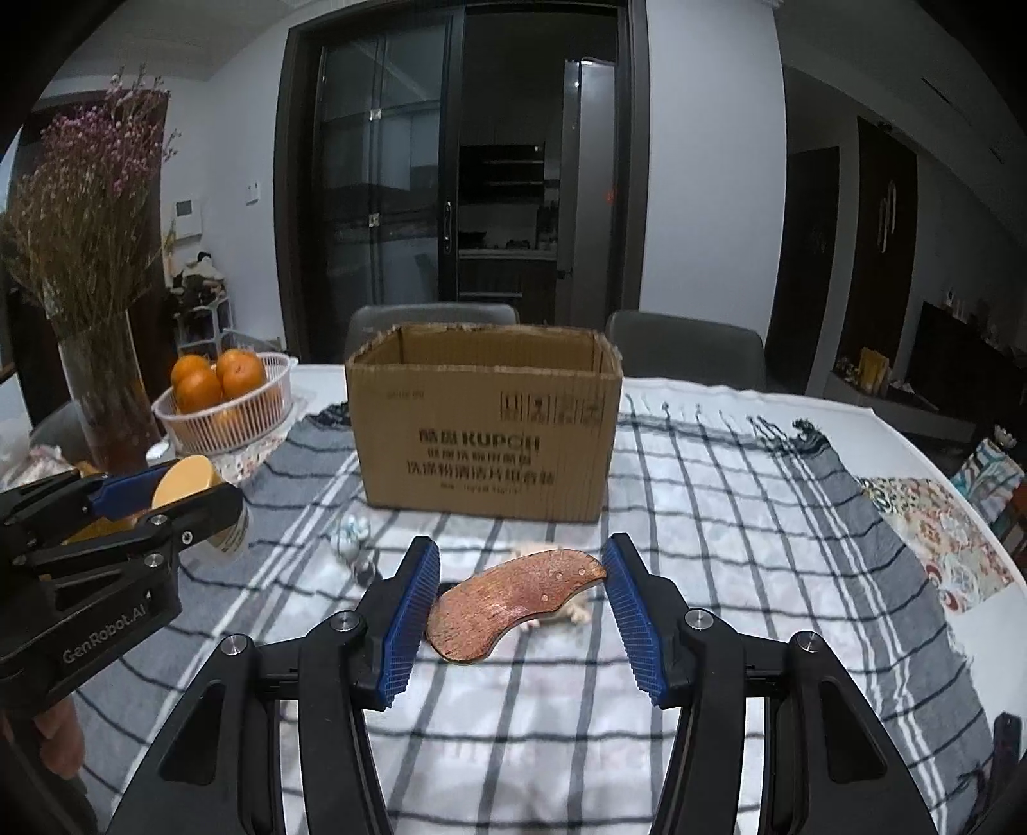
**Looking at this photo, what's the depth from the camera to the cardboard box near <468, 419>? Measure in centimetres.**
Roughly 31.9 cm

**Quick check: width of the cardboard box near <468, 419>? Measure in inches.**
Roughly 8.9 in

